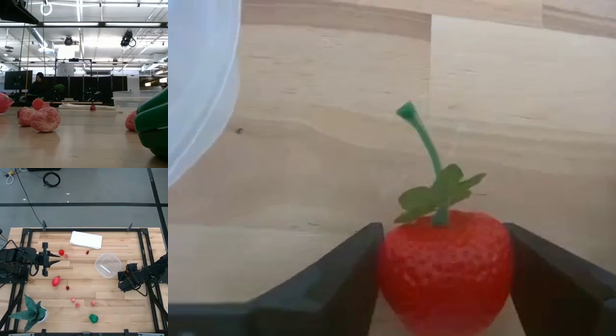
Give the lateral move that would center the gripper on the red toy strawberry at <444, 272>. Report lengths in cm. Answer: Around 0.3 cm to the left.
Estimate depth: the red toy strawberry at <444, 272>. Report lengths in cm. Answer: Roughly 8.1 cm.
